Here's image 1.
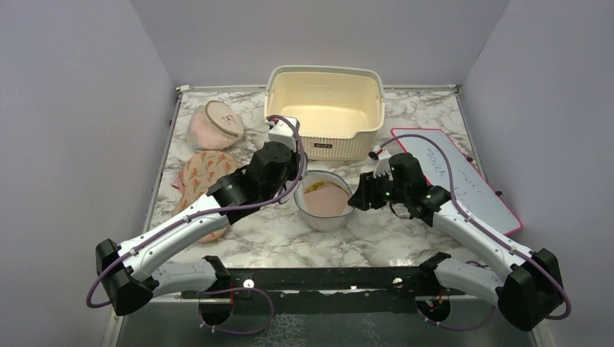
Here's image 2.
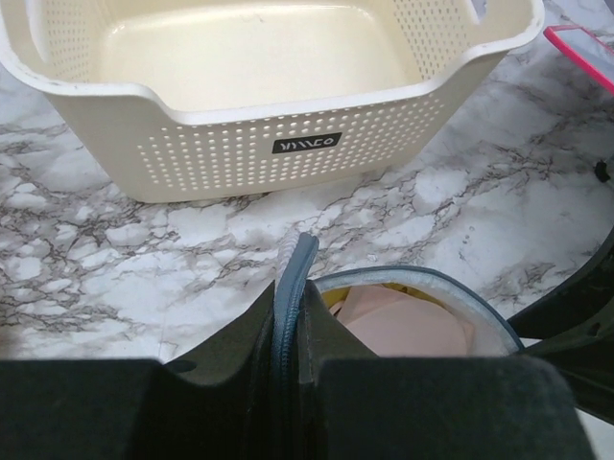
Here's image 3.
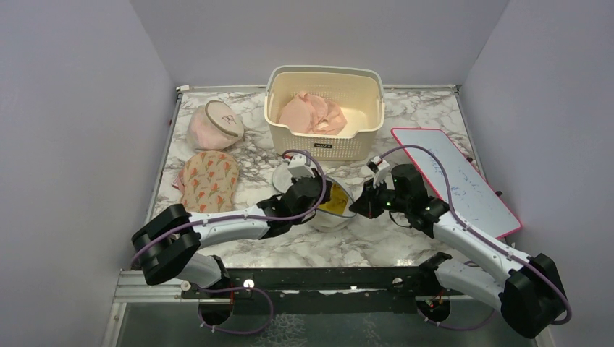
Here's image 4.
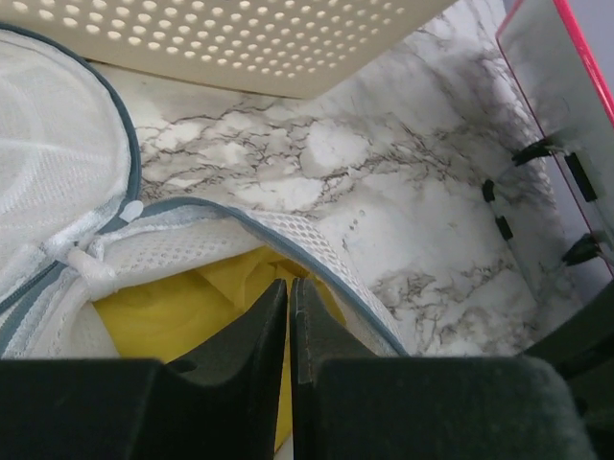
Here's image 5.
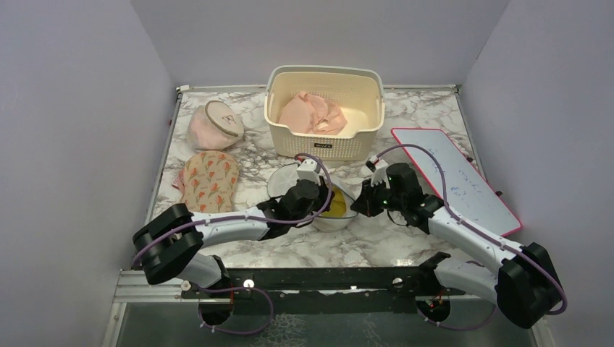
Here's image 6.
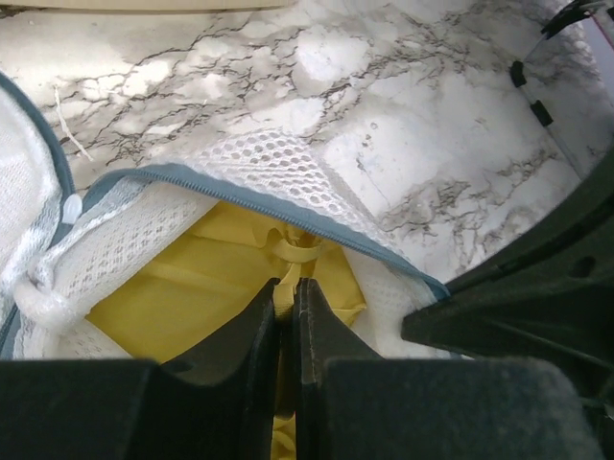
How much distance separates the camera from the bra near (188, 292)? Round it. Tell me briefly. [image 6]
Roughly 18 centimeters.

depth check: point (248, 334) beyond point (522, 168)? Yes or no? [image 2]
No

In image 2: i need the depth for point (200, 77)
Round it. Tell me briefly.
Roughly 46 centimeters.

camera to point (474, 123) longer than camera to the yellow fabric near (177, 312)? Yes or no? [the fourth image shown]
Yes

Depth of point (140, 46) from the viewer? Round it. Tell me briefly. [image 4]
About 23 centimeters.

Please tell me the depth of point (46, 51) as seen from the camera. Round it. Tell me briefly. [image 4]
22 centimeters or so.

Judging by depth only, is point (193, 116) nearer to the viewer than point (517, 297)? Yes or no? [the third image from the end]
Yes

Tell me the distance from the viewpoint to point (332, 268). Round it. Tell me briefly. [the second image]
Depth: 42 centimeters.

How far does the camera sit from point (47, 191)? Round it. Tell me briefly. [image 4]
Around 18 centimeters.

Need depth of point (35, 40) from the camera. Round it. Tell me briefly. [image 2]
Maybe 29 centimeters.

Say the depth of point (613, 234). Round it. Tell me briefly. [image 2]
About 25 centimeters.

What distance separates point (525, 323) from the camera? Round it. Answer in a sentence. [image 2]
It's about 30 centimeters away.

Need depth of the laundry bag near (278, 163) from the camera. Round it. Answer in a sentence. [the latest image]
Its depth is about 15 centimeters.

